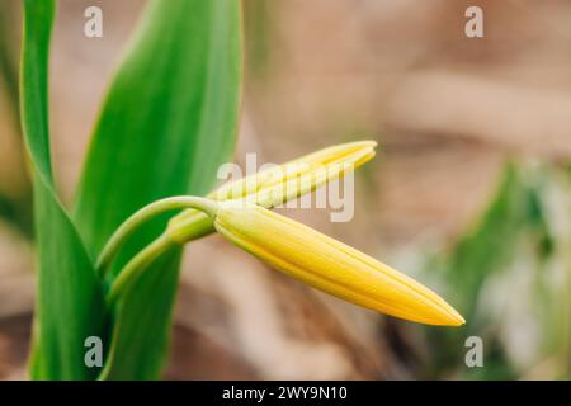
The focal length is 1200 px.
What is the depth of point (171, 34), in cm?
16.5
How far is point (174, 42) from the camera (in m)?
0.165
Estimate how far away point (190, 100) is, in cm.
16.4
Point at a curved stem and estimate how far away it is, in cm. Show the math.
Pixel: (146, 217)
Edge pixels: (95, 264), (204, 198)
Apparent span = √((204 - 95)² + (264 - 198)²) = 127 px
Actual span ≈ 1.5 cm
Distance = focal length × actual span / apparent span = 1200 × 1.5 / 127 = 14.2 cm
